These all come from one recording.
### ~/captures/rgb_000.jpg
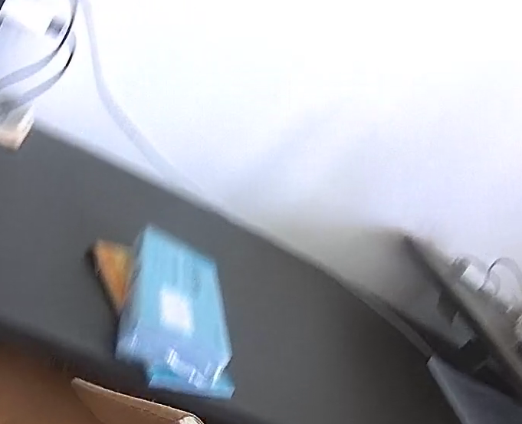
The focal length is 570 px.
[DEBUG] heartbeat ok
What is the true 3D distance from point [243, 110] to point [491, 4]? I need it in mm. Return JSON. {"result_mm": 434}
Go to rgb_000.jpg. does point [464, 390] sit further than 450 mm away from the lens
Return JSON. {"result": true}
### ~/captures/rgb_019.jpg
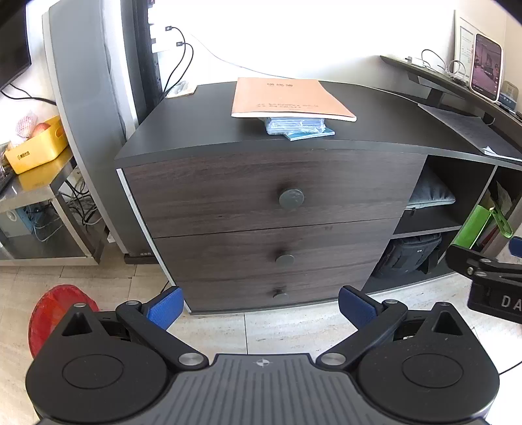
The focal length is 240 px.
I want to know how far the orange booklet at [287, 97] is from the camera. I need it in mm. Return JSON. {"result_mm": 383}
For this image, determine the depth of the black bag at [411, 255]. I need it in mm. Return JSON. {"result_mm": 709}
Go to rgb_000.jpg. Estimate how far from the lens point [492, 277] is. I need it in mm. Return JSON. {"result_mm": 962}
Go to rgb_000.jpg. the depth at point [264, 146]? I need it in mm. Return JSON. {"result_mm": 877}
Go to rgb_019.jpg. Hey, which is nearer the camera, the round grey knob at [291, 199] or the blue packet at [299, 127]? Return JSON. {"result": "blue packet"}
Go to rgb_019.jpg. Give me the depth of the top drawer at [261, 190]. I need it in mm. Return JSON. {"result_mm": 420}
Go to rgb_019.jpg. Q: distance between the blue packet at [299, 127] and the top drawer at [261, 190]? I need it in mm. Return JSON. {"result_mm": 128}
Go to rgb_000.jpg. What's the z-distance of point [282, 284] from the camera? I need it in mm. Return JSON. {"result_mm": 778}
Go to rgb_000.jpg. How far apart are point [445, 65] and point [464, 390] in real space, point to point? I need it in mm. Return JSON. {"result_mm": 523}
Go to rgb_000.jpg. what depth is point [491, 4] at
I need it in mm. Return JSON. {"result_mm": 831}
